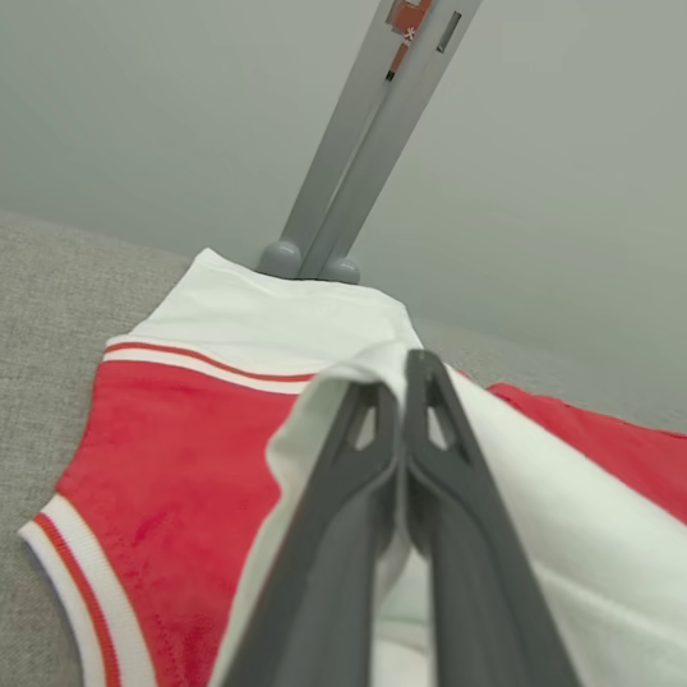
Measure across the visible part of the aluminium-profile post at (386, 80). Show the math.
Actual span ≈ 7.5 cm
Endpoints: (354, 65), (429, 100)
Span in pixels = √((429 - 354)² + (100 - 65)²) = 83 px
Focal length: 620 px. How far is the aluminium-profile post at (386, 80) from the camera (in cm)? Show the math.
Distance from the camera = focal length · actual span / span in pixels = 620 · 7.5 / 83 = 56.0 cm
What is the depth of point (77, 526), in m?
0.169
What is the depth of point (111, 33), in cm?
48.0
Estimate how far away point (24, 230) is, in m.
0.282
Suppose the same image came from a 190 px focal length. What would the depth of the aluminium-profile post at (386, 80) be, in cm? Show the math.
Distance from the camera = focal length · actual span / span in pixels = 190 · 7.5 / 83 = 17.2 cm
